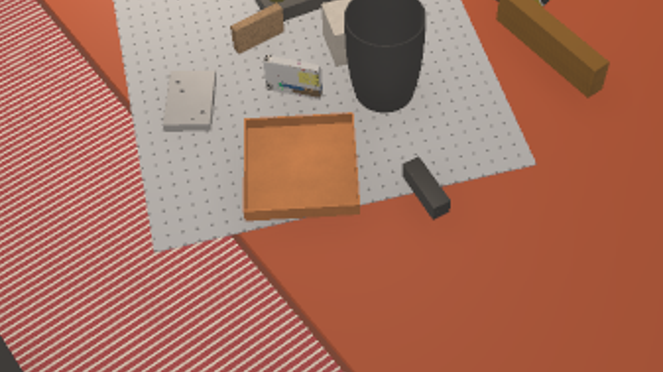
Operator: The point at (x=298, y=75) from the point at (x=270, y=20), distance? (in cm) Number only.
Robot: 9.8
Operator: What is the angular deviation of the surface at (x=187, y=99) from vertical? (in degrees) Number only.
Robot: 89
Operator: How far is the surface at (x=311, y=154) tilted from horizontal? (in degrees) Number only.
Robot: 0
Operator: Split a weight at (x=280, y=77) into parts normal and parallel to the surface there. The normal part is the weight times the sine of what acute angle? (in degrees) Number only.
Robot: 0
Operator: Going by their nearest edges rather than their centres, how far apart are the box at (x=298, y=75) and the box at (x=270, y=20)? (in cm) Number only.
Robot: 5.8
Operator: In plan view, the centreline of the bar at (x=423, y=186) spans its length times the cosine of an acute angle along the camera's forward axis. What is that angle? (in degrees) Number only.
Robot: 25
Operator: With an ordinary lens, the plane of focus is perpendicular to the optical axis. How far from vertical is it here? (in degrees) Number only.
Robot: 56
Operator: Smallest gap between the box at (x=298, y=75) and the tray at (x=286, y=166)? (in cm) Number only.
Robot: 3.5
